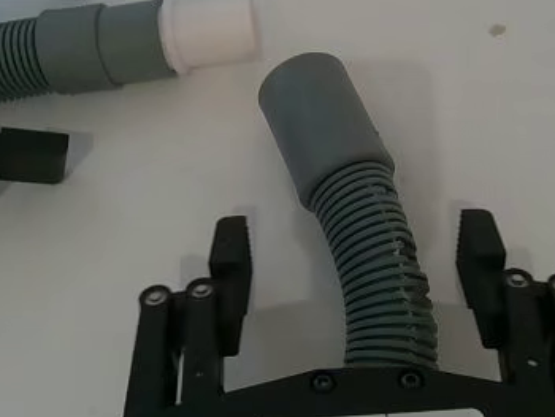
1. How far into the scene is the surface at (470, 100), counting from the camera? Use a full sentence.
The scene depth at the surface at (470, 100) is 6.7 inches.
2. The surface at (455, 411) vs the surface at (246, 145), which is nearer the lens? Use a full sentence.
Looking at the surface at (455, 411) and the surface at (246, 145), the camera sits closer to the surface at (455, 411).
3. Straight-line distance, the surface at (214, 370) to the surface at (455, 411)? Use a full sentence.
The surface at (455, 411) lies at a distance from the surface at (214, 370) of about 2.1 inches.
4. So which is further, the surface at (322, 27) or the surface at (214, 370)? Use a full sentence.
For the surface at (322, 27) versus the surface at (214, 370), the deeper object is the surface at (322, 27).
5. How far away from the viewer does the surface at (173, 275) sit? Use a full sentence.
The camera sees the surface at (173, 275) at a depth of 6.5 inches.
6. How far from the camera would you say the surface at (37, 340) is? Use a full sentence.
The surface at (37, 340) sits 6.5 inches from the camera.
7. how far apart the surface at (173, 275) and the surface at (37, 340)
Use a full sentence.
Measured point to point, the surface at (173, 275) and the surface at (37, 340) are 1.5 inches apart.
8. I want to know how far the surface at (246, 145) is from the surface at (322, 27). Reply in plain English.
Straight-line distance, the surface at (246, 145) to the surface at (322, 27): 1.8 inches.
